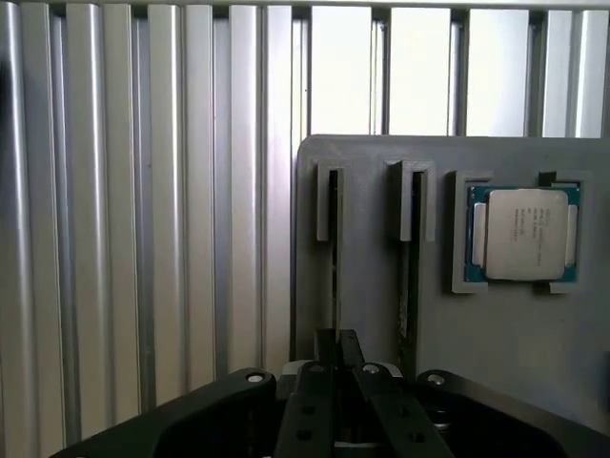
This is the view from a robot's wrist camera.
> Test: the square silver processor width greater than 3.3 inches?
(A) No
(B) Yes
A
